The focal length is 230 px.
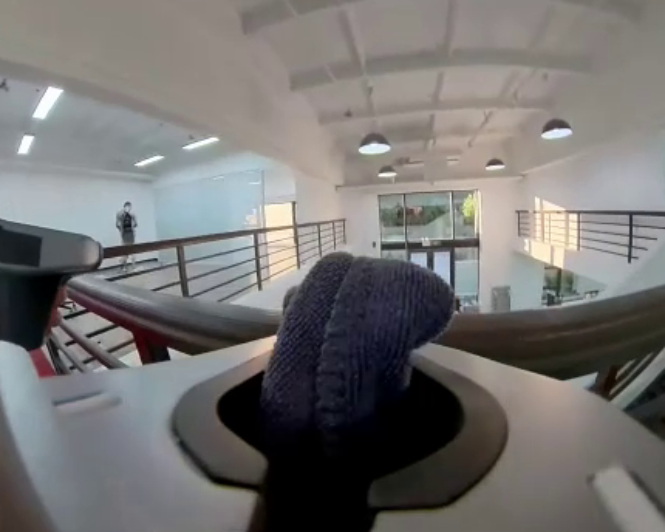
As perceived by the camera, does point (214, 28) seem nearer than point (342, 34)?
Yes

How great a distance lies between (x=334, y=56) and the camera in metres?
2.746

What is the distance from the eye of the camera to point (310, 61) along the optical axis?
112.17 inches

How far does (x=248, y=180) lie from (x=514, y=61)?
5.856 m

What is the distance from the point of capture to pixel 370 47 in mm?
2520

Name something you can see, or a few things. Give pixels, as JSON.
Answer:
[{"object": "dark handrail", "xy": [613, 316]}, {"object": "dark knitted cloth", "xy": [356, 310]}]

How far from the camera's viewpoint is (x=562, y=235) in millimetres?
3882

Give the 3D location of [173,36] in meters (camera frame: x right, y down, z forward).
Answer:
(-1.508, -1.991, 1.293)

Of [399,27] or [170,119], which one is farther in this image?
[399,27]

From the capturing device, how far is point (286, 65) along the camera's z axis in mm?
2920

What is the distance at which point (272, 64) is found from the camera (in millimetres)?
2732

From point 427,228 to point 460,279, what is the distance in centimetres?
208.9

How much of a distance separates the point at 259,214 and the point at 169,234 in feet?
10.863

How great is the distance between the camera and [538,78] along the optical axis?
242.7cm

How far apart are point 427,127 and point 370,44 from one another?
3.149 m

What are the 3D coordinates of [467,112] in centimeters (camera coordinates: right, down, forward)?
(299.8, -333.0, 401.0)

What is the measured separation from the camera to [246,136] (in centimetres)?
268.7

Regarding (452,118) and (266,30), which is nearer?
(266,30)
